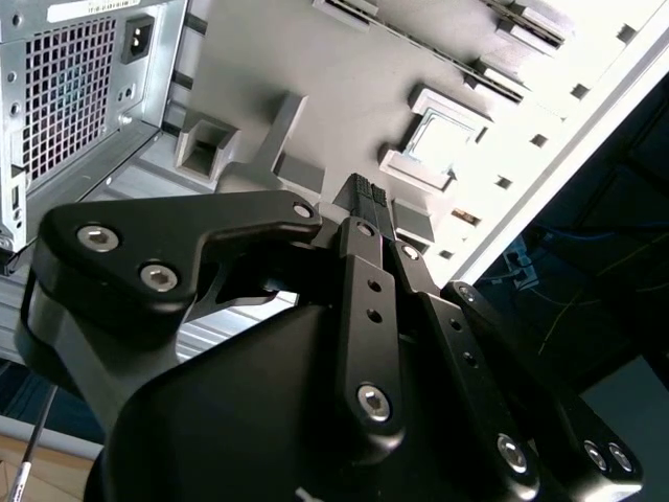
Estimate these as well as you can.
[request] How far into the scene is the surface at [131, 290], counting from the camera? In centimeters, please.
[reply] I'd estimate 6.7 centimetres.
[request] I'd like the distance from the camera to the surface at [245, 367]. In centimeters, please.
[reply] It's roughly 6.9 centimetres from the lens.
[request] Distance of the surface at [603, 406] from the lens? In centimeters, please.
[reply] It's 163.8 centimetres away.
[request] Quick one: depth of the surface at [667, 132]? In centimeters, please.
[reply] I'd estimate 108.8 centimetres.
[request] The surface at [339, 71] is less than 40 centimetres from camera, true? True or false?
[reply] true
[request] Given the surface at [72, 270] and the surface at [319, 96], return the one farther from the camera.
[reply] The surface at [319, 96] is deeper.
